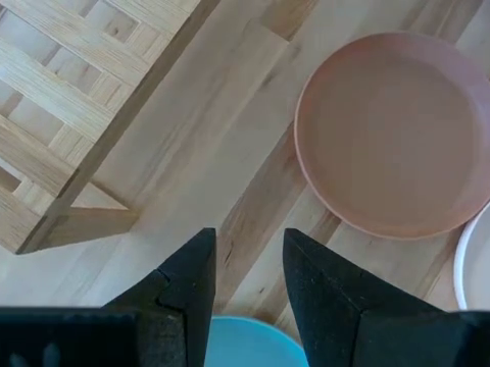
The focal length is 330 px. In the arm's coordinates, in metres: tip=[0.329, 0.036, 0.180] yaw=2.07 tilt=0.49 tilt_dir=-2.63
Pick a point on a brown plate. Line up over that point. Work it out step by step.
Brown plate: pixel (401, 128)
Spot straight below the gripper: (237, 238)
Error right in the picture ≈ 0.156 m
Error up in the picture ≈ 0.102 m
Picture right, in the arm's axes = (cos(yaw), sin(yaw)) = (cos(2.07), sin(2.07)) = (-0.479, 0.878)
Picture up, in the arm's axes = (-sin(yaw), cos(yaw)) = (-0.878, -0.479)
Move = error right × picture right + error up × picture up = 0.156 × (-0.479, 0.878) + 0.102 × (-0.878, -0.479) = (-0.164, 0.088) m
Goal = tip + move = (0.329, 0.036) + (-0.164, 0.088) = (0.165, 0.124) m
Length of the move = √((-0.164)² + 0.088²) = 0.186 m
Already lined up (within 0.02 m)? 0.186 ≥ 0.02, so no
